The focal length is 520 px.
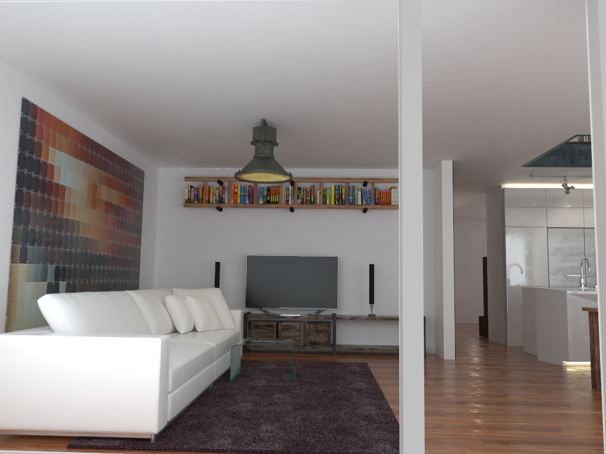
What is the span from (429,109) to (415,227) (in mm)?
2831

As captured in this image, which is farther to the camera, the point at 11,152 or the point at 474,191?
the point at 474,191

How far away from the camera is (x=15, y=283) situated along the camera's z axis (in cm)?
399

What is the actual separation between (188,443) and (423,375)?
1.50m

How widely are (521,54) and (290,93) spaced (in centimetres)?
180

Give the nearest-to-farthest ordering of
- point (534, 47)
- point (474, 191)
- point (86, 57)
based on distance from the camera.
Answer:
point (534, 47) < point (86, 57) < point (474, 191)

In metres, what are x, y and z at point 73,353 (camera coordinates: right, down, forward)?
(-1.31, 0.72, 2.98)

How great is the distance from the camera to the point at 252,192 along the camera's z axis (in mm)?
7295

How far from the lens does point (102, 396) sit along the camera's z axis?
9.68ft

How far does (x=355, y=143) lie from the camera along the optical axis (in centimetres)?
600

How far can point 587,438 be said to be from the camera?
3214 millimetres

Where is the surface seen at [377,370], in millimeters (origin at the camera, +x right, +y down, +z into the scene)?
(786, 1526, 5557)

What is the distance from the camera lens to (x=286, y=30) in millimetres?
3309

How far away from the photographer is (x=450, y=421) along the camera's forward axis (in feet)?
11.7

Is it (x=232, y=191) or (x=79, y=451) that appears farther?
(x=232, y=191)

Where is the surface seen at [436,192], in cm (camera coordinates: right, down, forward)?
(179, -46, 704)

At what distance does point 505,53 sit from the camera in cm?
359

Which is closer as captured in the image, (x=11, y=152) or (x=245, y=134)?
(x=11, y=152)

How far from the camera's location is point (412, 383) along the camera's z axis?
7.14 feet

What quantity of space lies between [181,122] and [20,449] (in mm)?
3333

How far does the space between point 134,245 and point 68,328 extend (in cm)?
335

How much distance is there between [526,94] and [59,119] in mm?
4021

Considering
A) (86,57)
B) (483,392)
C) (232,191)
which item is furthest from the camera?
(232,191)
